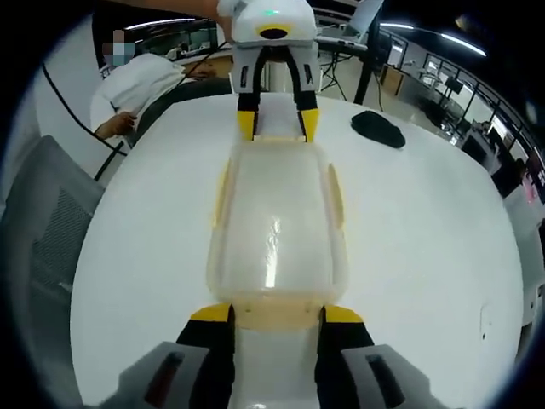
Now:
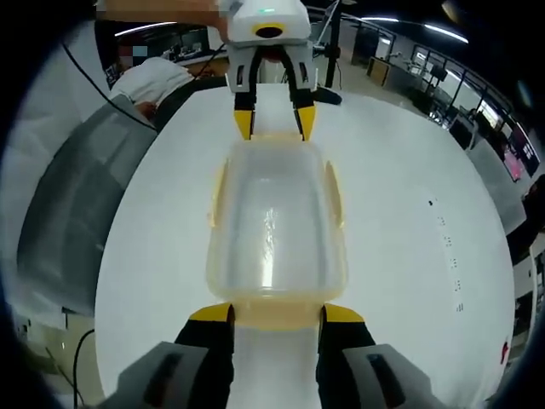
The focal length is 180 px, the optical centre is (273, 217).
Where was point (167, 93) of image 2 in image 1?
[152, 99]
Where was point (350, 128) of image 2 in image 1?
[427, 210]
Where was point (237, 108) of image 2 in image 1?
moved
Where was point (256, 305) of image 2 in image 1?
moved
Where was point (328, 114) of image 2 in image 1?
[394, 175]
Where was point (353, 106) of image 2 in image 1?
[416, 151]
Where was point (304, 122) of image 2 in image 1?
moved
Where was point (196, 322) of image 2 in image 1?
on the gripper
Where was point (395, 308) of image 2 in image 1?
out of view
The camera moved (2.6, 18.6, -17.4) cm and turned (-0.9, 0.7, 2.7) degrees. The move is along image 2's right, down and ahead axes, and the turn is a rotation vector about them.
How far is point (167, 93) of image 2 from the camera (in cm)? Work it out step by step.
In image 1: (152, 99)
Lens distortion: too large to triangulate
Depth by eye: about 67.7 cm
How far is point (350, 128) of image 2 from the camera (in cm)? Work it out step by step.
In image 1: (427, 210)
Lens distortion: too large to triangulate
Depth by eye: about 35.2 cm
